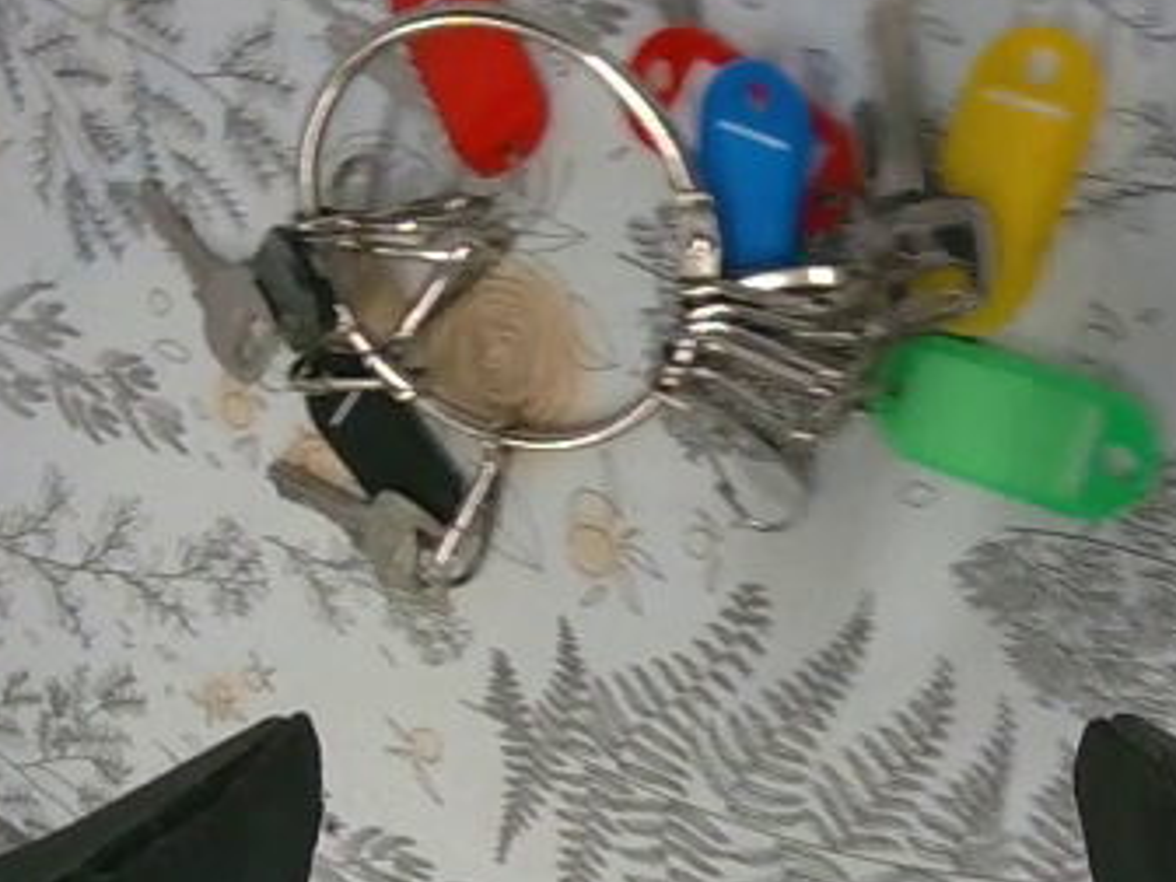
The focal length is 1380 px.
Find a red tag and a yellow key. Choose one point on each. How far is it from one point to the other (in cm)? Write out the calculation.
Red tag: at (481, 78), depth ≈ 25.7 cm
Yellow key: at (1020, 131), depth ≈ 21.5 cm
Gap across the image ≈ 9.5 cm
Depth gap = 25.7 − 21.5 = 4.2 cm
Distance = √(gap across the image² + depth gap²) = √(9.5² + 4.2²) = 10.4 cm
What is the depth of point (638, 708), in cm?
27.8
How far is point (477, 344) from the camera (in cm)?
27.7
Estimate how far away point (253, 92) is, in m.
0.289
